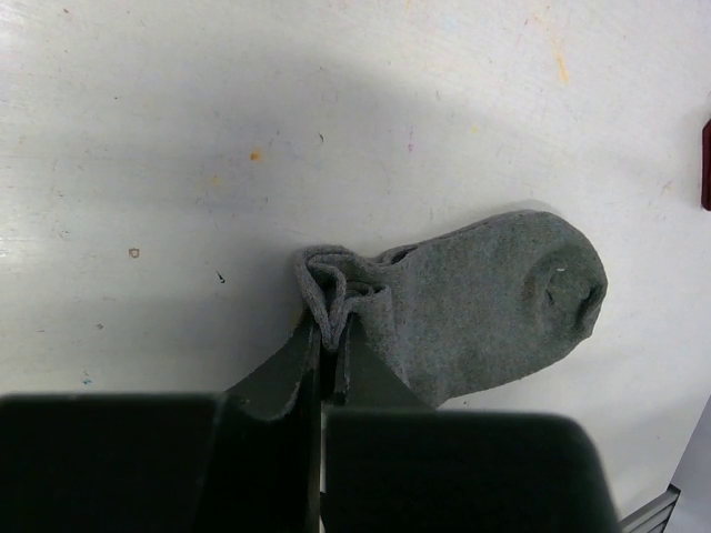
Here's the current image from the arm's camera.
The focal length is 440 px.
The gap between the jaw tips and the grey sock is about 6.9 cm.
